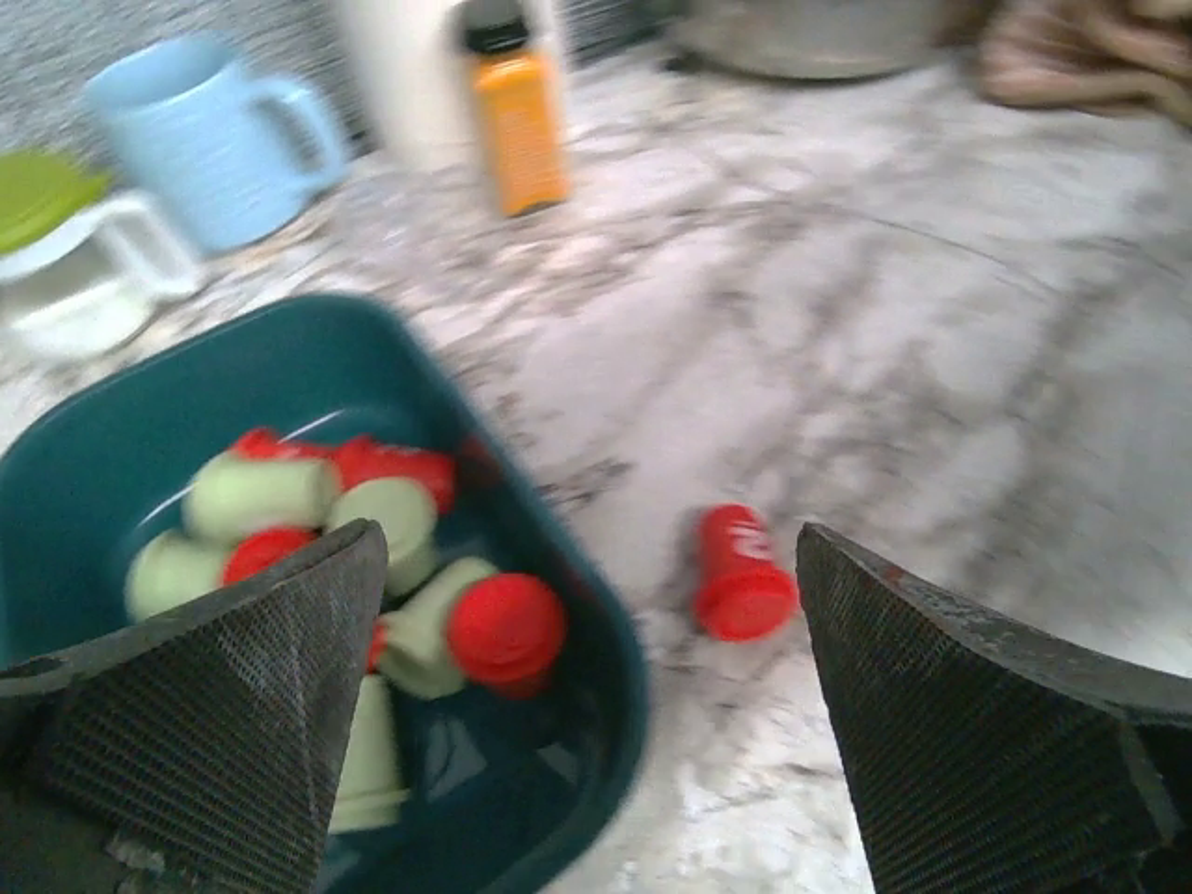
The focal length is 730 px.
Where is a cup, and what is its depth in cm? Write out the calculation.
Pixel: (200, 131)
Opposite edges: (150, 47), (293, 219)
Size in pixels = sqrt((293 - 150)^2 + (219 - 47)^2) = 224 px
Actual size ≈ 12.5 cm
Distance = focal length * actual size / size in pixels = 730 * 12.5 / 224 = 40.7 cm
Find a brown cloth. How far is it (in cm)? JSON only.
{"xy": [1107, 56], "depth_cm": 42.6}
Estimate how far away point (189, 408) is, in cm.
30.2
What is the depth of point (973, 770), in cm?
7.9
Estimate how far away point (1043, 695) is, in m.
0.066
